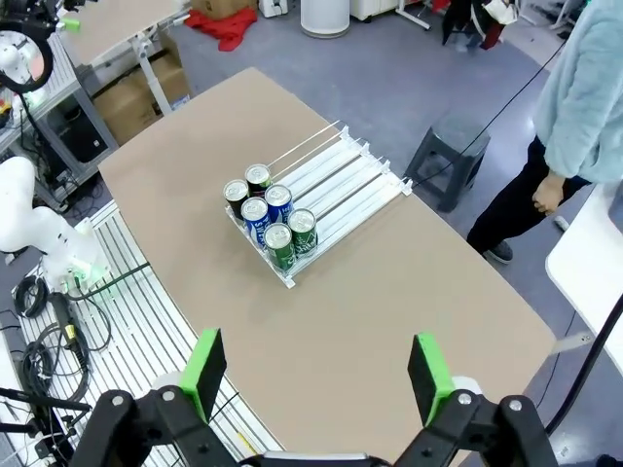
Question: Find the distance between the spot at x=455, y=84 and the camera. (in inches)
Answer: 88.3 inches.

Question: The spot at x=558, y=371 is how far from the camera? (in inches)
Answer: 54.9 inches.

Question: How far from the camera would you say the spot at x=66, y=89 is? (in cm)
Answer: 133.4 centimeters.

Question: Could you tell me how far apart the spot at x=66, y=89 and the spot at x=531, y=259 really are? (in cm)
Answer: 262.1 centimeters.

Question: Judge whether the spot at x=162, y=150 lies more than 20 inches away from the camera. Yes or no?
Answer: Yes.

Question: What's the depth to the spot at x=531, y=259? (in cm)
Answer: 168.5 centimeters.

